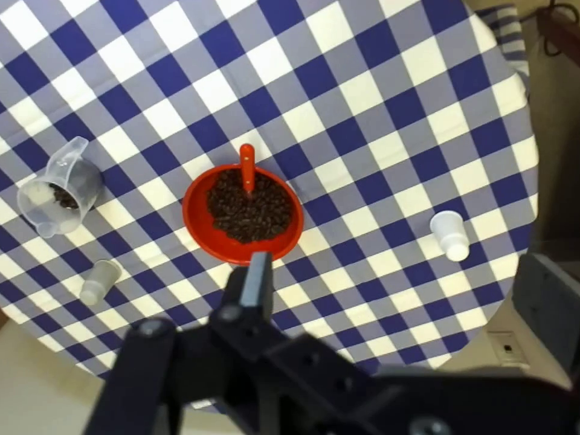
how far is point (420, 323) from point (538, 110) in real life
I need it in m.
Roughly 0.83 m.
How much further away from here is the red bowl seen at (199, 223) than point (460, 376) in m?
Roughly 0.53 m.
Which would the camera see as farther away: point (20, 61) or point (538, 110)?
Point (538, 110).
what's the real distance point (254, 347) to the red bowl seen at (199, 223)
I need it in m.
Roughly 0.54 m.
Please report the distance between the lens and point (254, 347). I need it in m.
Roughly 0.10 m.
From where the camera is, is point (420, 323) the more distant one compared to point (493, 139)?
Yep.
